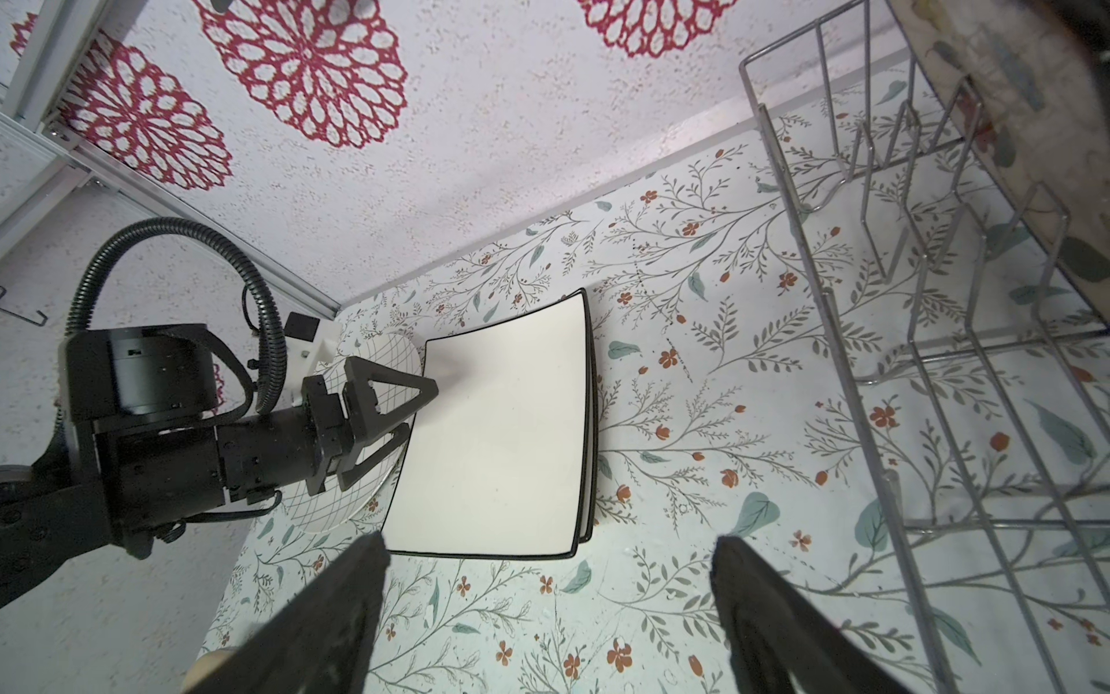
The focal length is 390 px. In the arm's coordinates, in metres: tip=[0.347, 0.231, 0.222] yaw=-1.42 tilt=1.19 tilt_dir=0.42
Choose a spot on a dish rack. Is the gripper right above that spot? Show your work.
Dish rack: pixel (857, 169)
Where the gripper would land: (738, 611)
Error right in the picture ~ 0.174 m
Error up in the picture ~ 0.279 m
Picture right, in the arm's axes = (cos(yaw), sin(yaw)) = (cos(-1.42), sin(-1.42)) = (0.150, -0.989)
Picture up, in the arm's axes = (-sin(yaw), cos(yaw)) = (0.989, 0.150)
Move = error right * picture right + error up * picture up = 0.174 * (0.150, -0.989) + 0.279 * (0.989, 0.150) = (0.302, -0.130) m
Goal = tip + move = (0.347, 0.231) + (0.302, -0.130) = (0.649, 0.101) m
Distance to move = sqrt(0.302**2 + (-0.130)**2) = 0.329 m
Lined up (within 0.02 m)? 0.329 >= 0.02, so no
